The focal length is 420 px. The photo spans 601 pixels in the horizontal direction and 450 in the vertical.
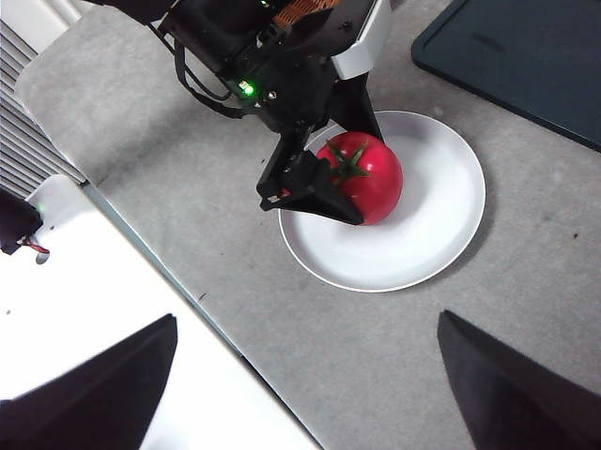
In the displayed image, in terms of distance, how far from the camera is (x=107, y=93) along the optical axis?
59.3 centimetres

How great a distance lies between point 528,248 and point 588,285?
0.048 meters

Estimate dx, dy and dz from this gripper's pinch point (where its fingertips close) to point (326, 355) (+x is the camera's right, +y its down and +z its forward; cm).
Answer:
(1.4, 8.0, 22.9)

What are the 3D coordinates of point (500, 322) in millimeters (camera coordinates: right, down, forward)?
(146, 75, 324)

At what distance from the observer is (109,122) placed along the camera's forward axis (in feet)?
1.856

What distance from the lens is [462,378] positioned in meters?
0.105

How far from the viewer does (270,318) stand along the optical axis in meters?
0.380

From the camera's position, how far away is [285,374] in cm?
35.5

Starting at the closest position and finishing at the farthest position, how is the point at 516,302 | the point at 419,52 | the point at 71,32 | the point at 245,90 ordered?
the point at 245,90 → the point at 516,302 → the point at 419,52 → the point at 71,32

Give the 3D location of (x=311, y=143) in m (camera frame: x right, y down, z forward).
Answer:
(0.003, -0.081, 0.428)

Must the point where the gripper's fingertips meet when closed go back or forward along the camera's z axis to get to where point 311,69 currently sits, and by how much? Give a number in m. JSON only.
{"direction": "forward", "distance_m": 0.151}

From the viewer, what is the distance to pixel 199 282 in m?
0.418

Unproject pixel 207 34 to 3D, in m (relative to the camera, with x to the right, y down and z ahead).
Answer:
(-0.062, -0.117, 0.263)

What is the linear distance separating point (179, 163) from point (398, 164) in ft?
0.878

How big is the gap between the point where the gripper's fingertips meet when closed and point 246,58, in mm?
203

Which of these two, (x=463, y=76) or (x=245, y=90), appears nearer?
(x=245, y=90)

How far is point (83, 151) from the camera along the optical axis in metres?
0.556

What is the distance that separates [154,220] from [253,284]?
0.149m

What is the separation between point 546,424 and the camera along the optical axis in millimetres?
75

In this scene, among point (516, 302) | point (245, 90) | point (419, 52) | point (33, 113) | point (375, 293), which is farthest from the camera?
point (33, 113)

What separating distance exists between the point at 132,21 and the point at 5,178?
116.1cm

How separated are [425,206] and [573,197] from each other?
116 millimetres

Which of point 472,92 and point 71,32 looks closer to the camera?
point 472,92

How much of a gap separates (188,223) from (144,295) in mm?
86

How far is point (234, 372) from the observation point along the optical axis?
36.9 cm

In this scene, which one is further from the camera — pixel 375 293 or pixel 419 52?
pixel 419 52

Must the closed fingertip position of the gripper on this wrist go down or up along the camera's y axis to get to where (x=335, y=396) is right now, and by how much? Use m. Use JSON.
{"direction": "down", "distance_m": 0.107}
